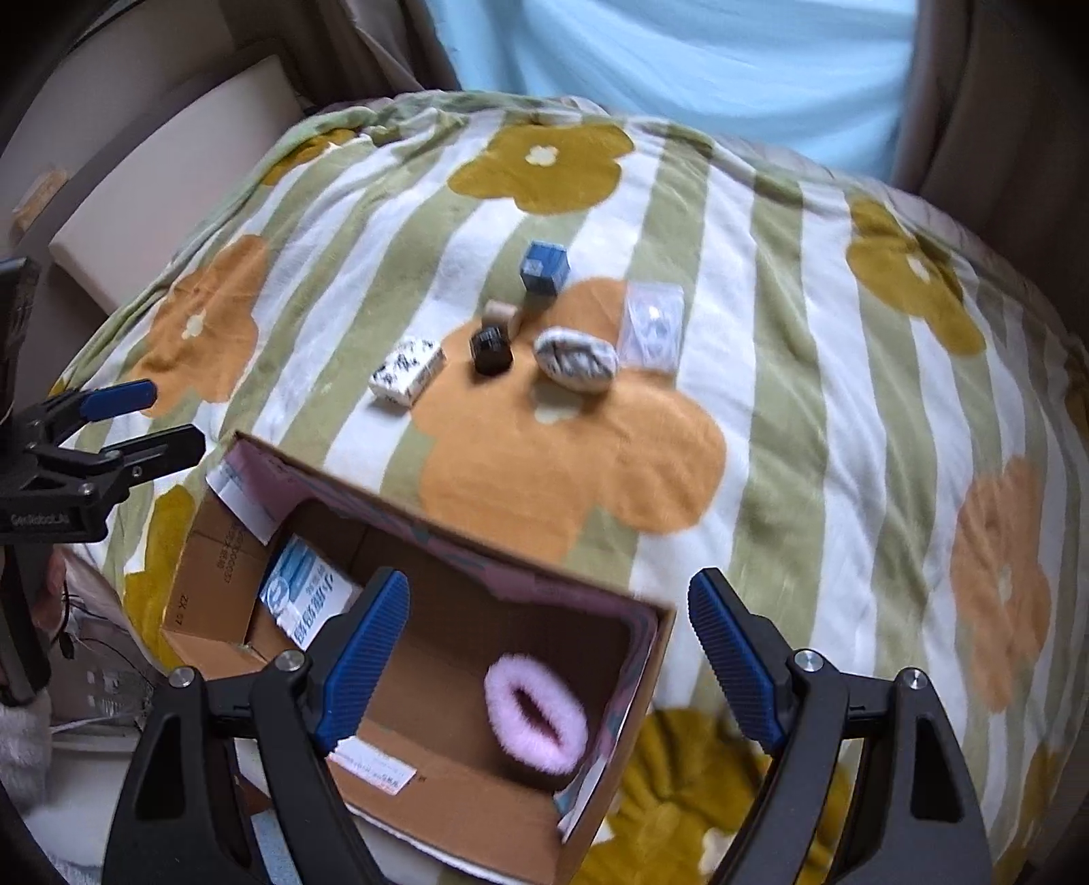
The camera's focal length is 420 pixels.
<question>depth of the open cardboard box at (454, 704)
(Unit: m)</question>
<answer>0.258m</answer>
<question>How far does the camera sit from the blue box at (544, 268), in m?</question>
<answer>0.357m</answer>
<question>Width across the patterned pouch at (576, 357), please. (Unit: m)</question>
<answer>0.045m</answer>
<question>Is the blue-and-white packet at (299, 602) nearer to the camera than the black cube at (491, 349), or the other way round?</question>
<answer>the blue-and-white packet</answer>
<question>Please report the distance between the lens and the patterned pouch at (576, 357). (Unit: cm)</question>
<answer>31.3cm</answer>
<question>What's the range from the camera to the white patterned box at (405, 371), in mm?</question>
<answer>351mm</answer>
